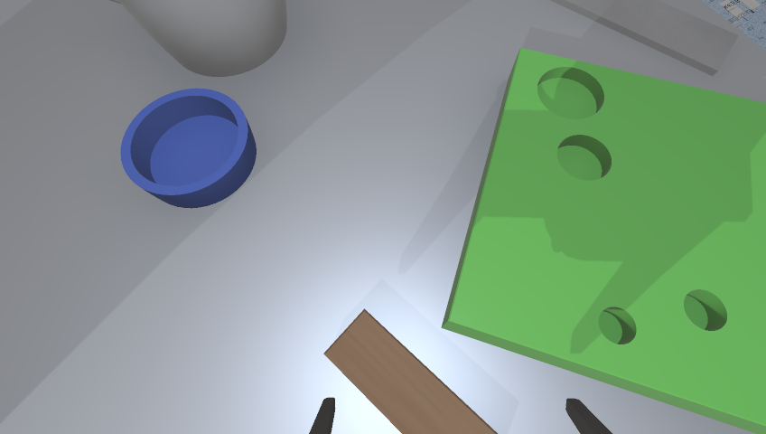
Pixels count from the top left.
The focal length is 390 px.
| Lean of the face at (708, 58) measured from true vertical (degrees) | 90 |
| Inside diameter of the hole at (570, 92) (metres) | 0.03 |
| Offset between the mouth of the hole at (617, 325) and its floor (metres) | 0.01 |
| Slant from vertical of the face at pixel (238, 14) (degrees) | 6 |
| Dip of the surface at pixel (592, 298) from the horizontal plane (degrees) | 0 |
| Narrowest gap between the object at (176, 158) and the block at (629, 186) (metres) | 0.11 |
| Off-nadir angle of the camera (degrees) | 23 |
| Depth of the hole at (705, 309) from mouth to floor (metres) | 0.01 |
